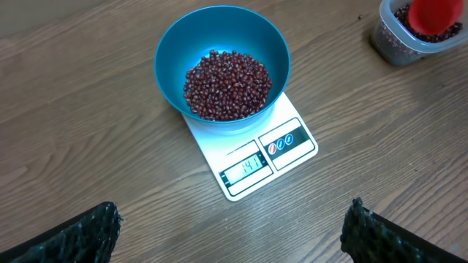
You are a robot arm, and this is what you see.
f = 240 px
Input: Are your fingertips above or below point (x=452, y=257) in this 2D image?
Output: above
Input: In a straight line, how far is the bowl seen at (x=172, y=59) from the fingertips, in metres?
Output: 0.277
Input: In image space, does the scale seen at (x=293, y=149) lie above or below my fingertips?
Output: above
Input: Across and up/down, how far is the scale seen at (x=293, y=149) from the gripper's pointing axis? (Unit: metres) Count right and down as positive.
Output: (0.085, 0.102)
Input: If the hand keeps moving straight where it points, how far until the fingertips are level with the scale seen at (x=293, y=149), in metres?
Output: 0.228
